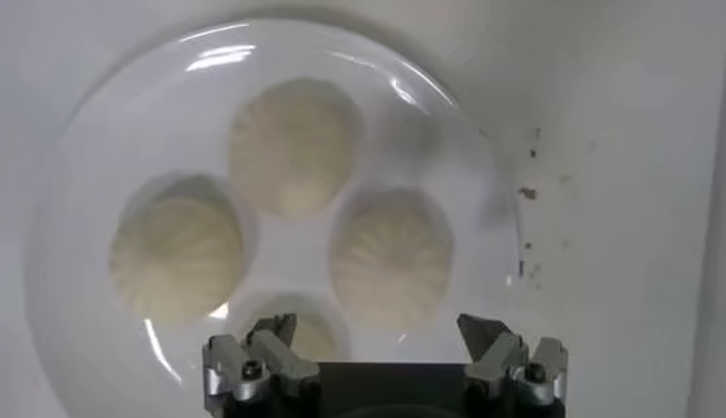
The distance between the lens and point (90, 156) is 26.0 centimetres.
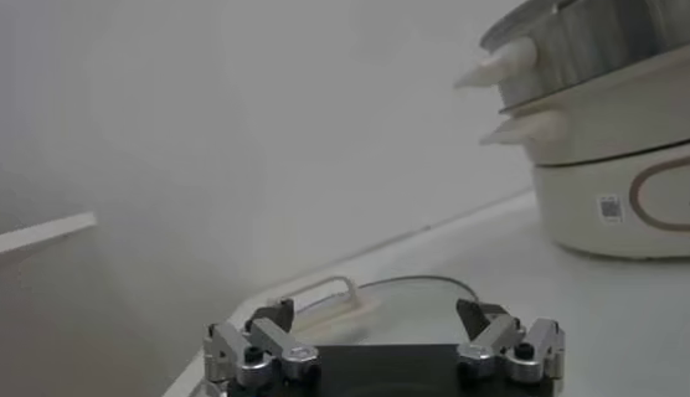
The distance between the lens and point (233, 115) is 69.9 centimetres.
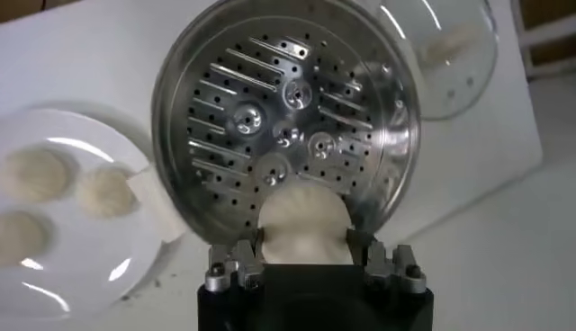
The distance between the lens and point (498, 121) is 62.4 centimetres.
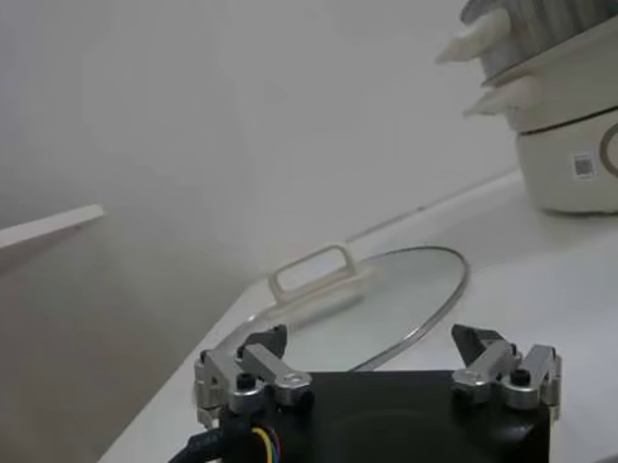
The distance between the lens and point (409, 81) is 68.7 centimetres.
